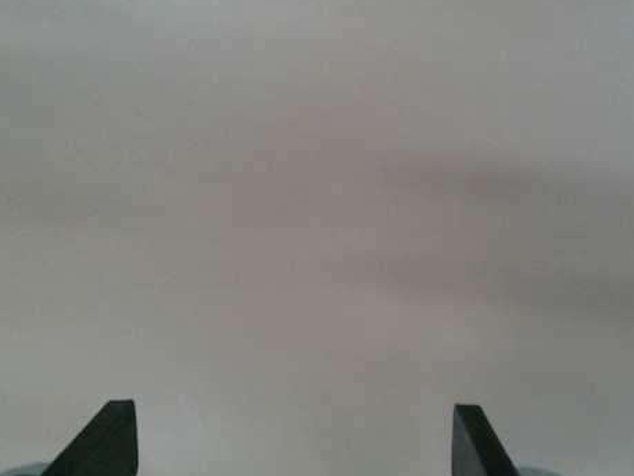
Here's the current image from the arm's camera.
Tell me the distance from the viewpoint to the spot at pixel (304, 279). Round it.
57 cm

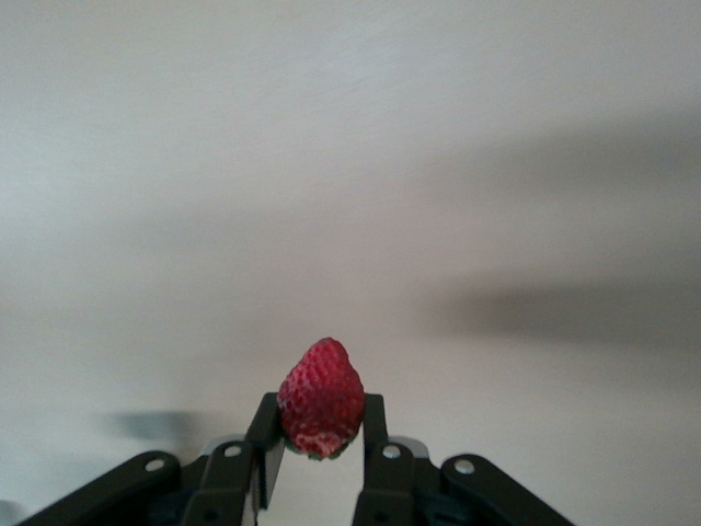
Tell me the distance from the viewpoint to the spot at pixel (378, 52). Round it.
22 cm

